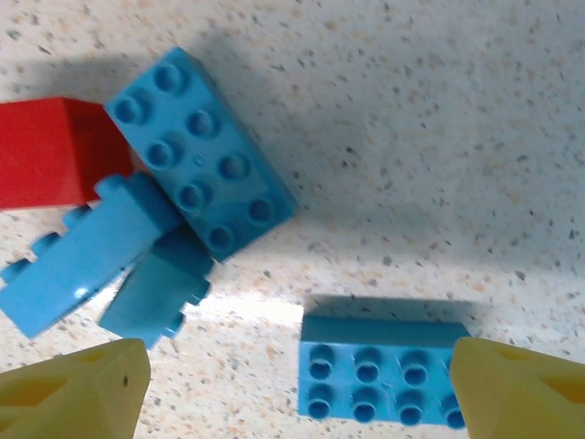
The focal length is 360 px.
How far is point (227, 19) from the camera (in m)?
0.122
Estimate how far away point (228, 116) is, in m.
0.111
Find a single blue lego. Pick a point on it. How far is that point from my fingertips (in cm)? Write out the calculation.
Where the fingertips would meet: at (299, 356), depth ~ 9.3 cm
Single blue lego: at (379, 375), depth ~ 12.3 cm
Ahead = object depth - fingertip depth = 12.3 - 9.3 = 3.0 cm
Right of the fingertips ~ 2.8 cm
Down from the fingertips ~ 1.8 cm
Distance = sqrt(ahead**2 + right**2 + down**2) = sqrt(3.0**2 + 2.8**2 + 1.8**2) = 4.5 cm
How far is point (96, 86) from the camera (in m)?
0.131
